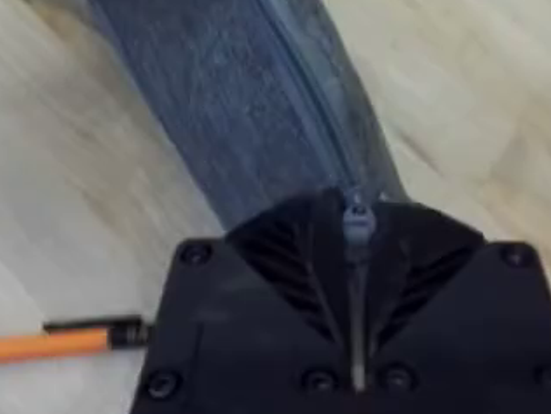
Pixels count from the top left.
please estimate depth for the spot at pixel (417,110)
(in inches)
I'd say 12.8 in.
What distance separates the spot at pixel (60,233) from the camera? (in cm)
It's roughly 32.5 cm from the lens.
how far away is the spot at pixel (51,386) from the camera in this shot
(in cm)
About 30.8 cm from the camera.
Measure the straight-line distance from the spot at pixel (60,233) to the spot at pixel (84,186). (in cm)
That's roughly 2.5 cm.
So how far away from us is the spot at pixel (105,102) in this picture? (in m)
That's 0.339 m.
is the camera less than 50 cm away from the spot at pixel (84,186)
Yes
